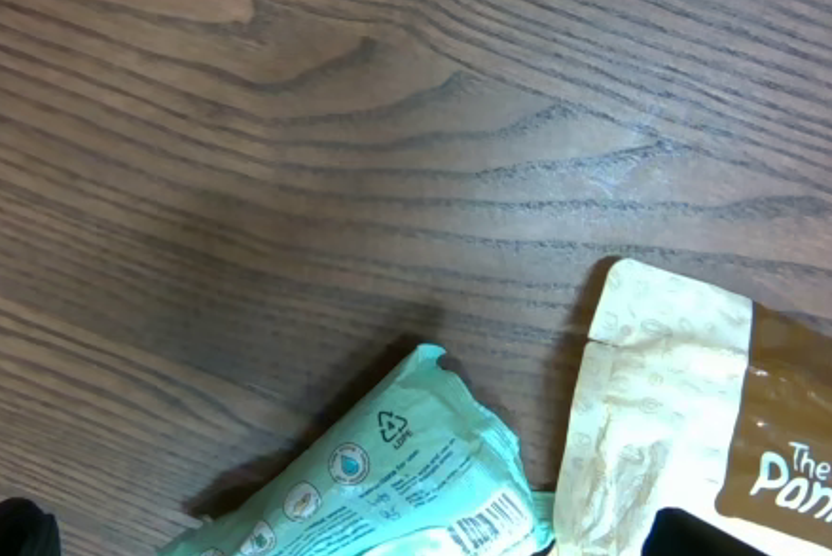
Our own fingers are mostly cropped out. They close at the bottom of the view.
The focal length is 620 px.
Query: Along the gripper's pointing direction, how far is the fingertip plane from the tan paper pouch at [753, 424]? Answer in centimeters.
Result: 7.0cm.
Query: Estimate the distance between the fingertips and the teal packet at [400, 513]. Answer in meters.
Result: 0.102m.
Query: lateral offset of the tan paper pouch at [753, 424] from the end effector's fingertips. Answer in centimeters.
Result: 11.6cm right.
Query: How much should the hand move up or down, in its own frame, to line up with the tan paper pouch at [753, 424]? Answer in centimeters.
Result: 3.0cm down.
